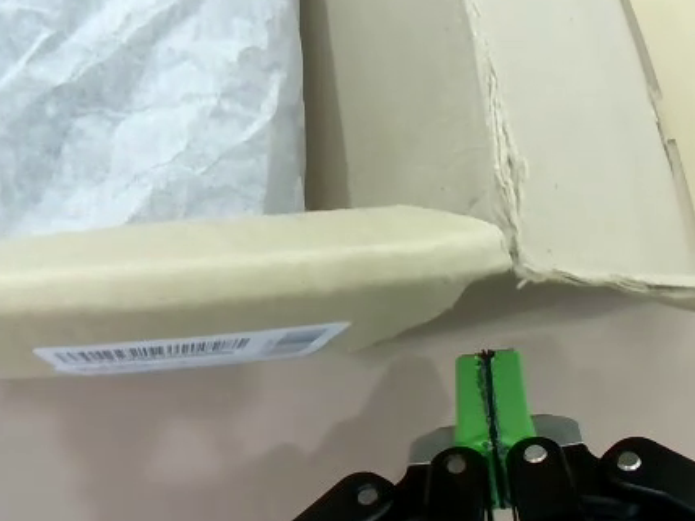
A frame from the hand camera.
How much farther than the surface at <499, 237> is the surface at <63, 406> from the camera? (in centimeters) Number only.
Answer:
7.3
In this picture, how far from the camera is the surface at <379, 224>? (in centimeters) Number only.
Answer:
7.9
Tell me the distance from the viewpoint to the surface at <426, 403>. (in centimeters) Number only.
Answer:
18.2
